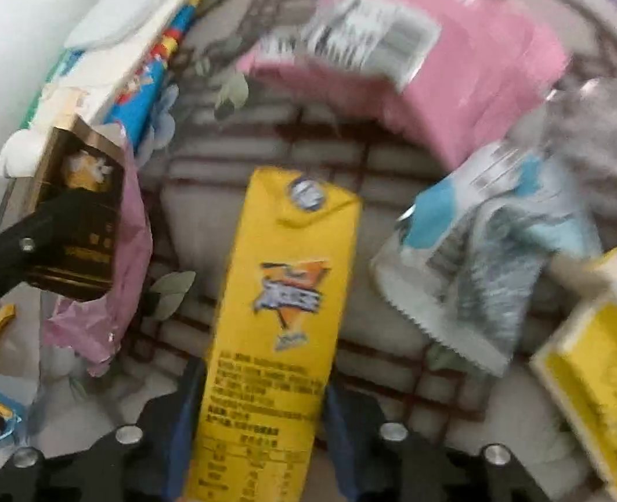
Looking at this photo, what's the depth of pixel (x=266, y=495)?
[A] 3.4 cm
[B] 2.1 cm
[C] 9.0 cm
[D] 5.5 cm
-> C
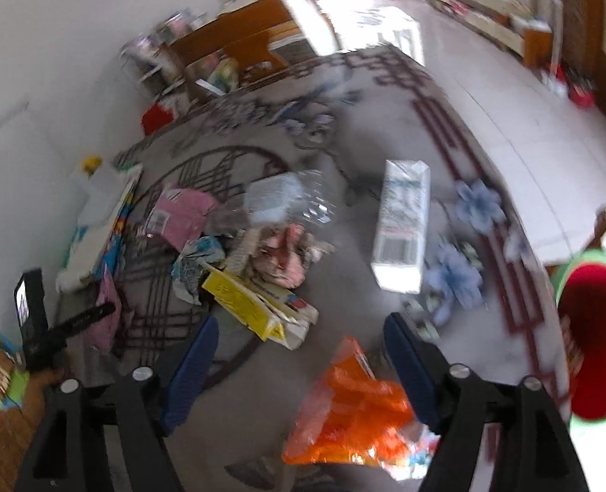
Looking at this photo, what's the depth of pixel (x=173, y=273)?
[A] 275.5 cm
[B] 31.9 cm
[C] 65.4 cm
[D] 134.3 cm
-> B
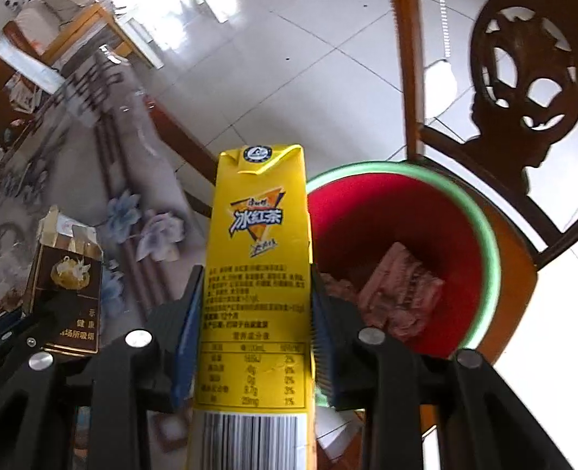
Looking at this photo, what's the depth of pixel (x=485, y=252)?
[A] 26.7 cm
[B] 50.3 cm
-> A
